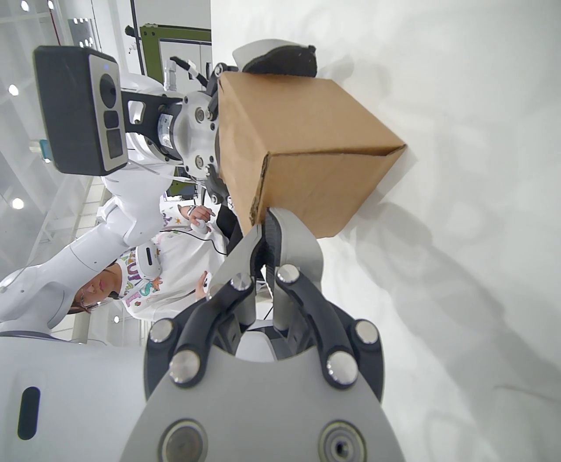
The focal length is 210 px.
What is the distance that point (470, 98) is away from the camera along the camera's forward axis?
78 millimetres

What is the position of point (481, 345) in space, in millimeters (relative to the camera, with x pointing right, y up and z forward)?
(98, -60, 88)

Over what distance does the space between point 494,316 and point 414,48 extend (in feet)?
0.424

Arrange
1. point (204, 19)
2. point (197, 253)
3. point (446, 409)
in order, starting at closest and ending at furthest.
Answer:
point (446, 409) < point (197, 253) < point (204, 19)

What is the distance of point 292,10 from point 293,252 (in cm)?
21.1

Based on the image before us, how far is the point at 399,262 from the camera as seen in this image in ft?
0.412

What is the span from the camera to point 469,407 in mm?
95

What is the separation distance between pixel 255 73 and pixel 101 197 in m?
6.685

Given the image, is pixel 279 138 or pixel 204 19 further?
pixel 204 19

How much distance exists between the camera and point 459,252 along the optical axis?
3.66 inches

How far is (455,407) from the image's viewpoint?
10.3 centimetres

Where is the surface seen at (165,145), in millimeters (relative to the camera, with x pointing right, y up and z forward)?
(-107, 72, 202)

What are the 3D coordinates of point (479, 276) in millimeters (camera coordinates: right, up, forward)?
(91, -26, 87)

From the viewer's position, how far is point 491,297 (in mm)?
83

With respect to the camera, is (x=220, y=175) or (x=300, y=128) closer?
(x=300, y=128)

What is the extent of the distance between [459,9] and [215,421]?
0.162 m

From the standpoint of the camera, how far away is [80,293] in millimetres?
671

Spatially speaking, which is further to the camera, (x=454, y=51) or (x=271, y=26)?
(x=271, y=26)

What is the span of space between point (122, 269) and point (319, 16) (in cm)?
96.9

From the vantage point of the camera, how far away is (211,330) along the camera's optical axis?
0.067 m

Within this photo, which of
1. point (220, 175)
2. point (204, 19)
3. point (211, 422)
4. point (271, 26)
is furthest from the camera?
point (204, 19)

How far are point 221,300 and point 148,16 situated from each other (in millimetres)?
1656

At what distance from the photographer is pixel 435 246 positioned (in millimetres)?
103
